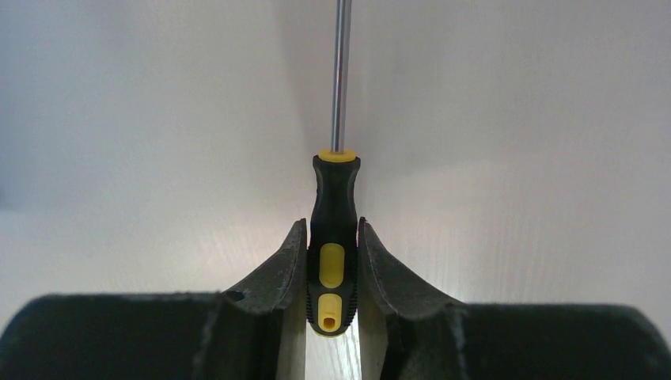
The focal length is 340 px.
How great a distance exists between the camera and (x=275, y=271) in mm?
89

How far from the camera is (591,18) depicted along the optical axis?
13.0cm

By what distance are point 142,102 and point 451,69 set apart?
0.141m

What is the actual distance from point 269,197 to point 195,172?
1.54 inches

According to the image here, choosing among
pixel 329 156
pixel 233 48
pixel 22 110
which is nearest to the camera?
pixel 329 156

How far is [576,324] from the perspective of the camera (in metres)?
0.033

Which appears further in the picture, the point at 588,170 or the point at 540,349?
the point at 588,170

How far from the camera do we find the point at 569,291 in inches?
7.18

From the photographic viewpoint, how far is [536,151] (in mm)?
153

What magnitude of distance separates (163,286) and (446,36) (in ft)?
0.674

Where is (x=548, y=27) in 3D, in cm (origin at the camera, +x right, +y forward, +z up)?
(8.2, 13.2, 6.4)

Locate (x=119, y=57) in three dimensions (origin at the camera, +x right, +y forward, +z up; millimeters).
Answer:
(-98, 152, 60)

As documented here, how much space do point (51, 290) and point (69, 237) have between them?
0.165ft

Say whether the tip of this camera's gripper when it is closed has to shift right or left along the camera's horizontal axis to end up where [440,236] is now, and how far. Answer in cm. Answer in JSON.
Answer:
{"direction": "right", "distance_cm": 5.4}

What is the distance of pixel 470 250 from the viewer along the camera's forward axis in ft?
0.581

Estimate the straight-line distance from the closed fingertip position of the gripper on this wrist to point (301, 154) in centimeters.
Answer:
4.0

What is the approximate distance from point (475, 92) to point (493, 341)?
13.4 cm

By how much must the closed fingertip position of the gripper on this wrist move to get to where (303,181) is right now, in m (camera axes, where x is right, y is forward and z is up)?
(-0.016, 0.020, 0.021)

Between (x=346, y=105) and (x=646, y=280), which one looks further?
(x=646, y=280)

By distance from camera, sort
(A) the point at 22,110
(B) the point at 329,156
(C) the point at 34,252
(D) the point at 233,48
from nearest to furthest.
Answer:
(B) the point at 329,156 → (D) the point at 233,48 → (A) the point at 22,110 → (C) the point at 34,252

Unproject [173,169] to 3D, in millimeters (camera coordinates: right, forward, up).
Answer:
(-84, 173, 10)

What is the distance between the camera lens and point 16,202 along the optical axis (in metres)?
0.191

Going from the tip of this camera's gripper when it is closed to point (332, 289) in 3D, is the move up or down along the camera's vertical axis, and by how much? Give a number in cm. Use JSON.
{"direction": "down", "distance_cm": 2.2}

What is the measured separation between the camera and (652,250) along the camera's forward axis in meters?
0.168

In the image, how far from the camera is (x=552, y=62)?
13.7cm

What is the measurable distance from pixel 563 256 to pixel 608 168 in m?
0.049
